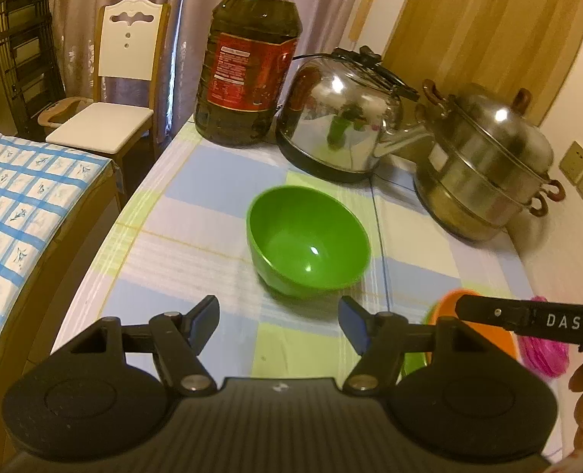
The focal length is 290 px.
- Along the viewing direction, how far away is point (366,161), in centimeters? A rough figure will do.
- 50 cm
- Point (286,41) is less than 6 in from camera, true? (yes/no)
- No
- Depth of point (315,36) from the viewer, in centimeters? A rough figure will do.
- 112 cm
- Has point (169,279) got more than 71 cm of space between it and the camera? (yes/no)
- No
